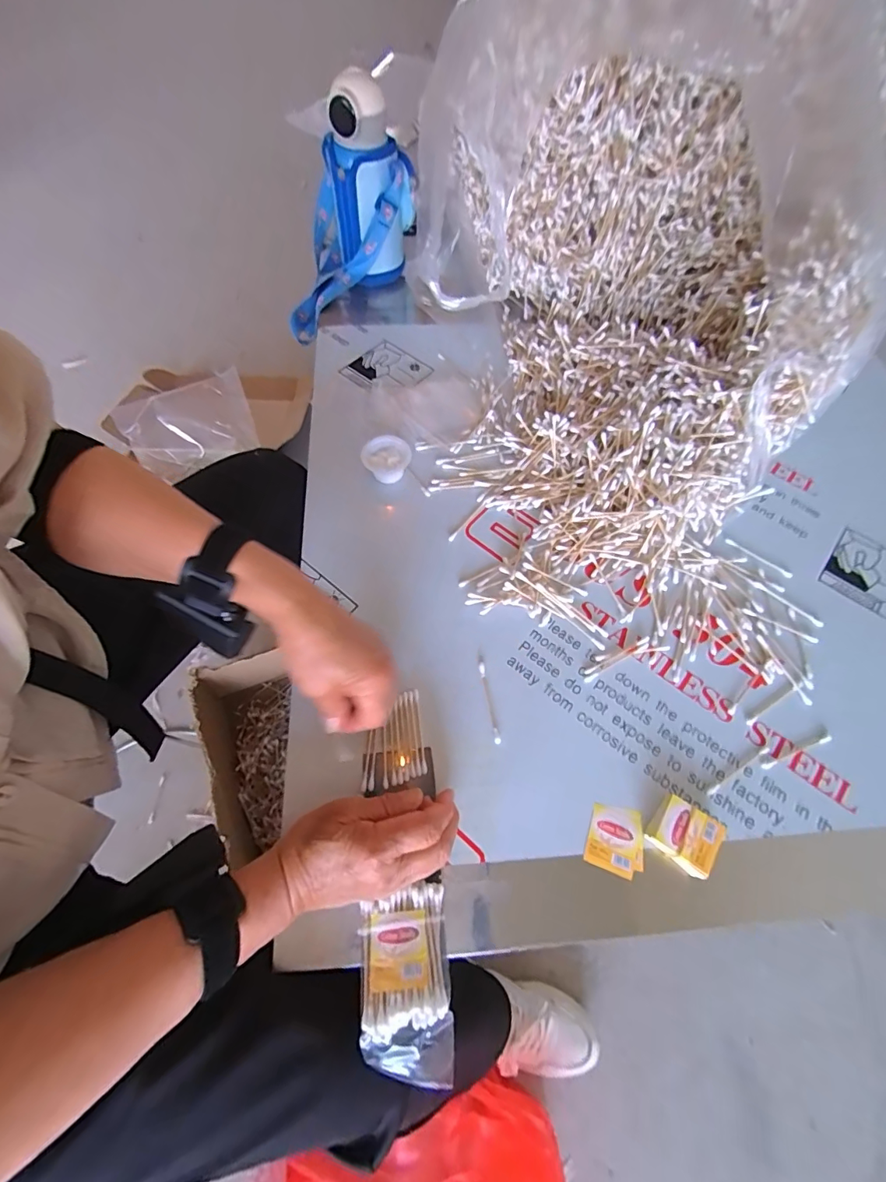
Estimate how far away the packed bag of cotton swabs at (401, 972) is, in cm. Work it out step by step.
Opposite edges: (423, 882), (423, 1089)
True size ≈ 14.3 cm
Size in pixels = 1089 - 882 = 207 px
Focal length ≈ 460 px
Depth = focal length · true size / size in pixels = 460 · 14.3 / 207 = 31.8 cm
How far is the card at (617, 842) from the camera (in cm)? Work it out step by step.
Opposite edges: (621, 808), (622, 878)
True size ≈ 5.7 cm
Size in pixels = √((622 - 621)² + (878 - 808)²) = 70 px
Depth = focal length · true size / size in pixels = 460 · 5.7 / 70 = 37.5 cm
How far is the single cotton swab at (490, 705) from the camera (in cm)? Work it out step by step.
Opposite edges: (479, 653), (499, 745)
True size ≈ 8.5 cm
Size in pixels = √((499 - 479)² + (745 - 653)²) = 94 px
Depth = focal length · true size / size in pixels = 460 · 8.5 / 94 = 41.6 cm
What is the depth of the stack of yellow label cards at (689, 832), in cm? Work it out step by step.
Opposite edges: (654, 815), (717, 857)
True size ≈ 6.0 cm
Size in pixels = √((717 - 654)² + (857 - 815)²) = 76 px
Depth = focal length · true size / size in pixels = 460 · 6.0 / 76 = 36.3 cm
